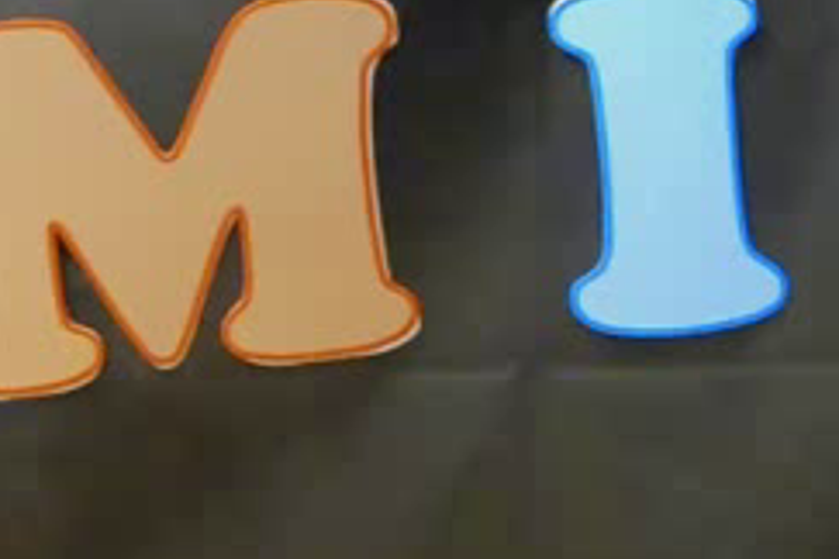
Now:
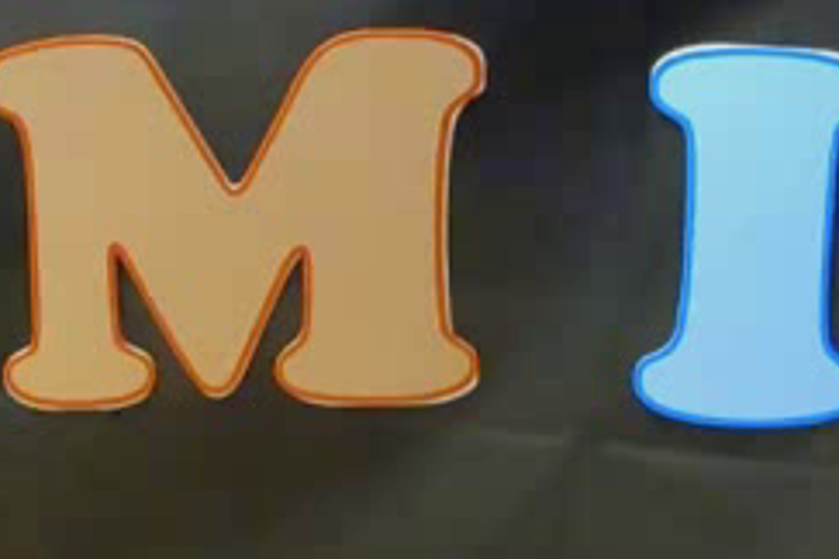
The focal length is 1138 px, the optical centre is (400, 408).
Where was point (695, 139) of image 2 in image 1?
[598, 72]
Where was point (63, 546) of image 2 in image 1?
[27, 536]
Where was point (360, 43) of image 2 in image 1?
[276, 8]
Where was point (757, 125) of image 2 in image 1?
[654, 54]
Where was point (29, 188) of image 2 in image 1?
out of view
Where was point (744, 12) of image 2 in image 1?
out of view
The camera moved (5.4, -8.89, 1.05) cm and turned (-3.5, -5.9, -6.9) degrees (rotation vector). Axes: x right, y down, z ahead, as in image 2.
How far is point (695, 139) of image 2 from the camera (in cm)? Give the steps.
In image 1: (598, 72)
Lens distortion: too large to triangulate
Depth by eye ≈ 69.9 cm
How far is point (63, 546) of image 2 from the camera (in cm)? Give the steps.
In image 1: (27, 536)
Lens distortion: too large to triangulate
Depth by eye ≈ 82.0 cm
